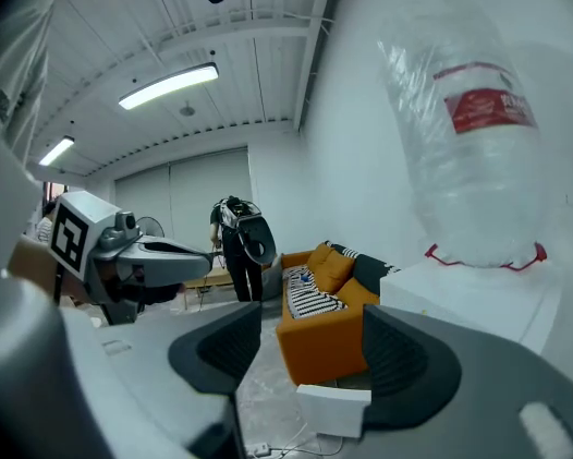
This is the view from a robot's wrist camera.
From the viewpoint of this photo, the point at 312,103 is 199 centimeters away.
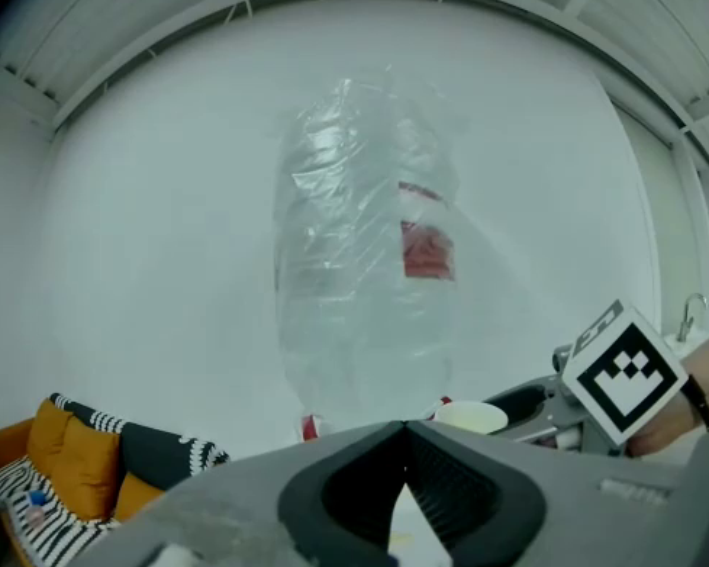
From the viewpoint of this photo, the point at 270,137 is 64 centimeters away.
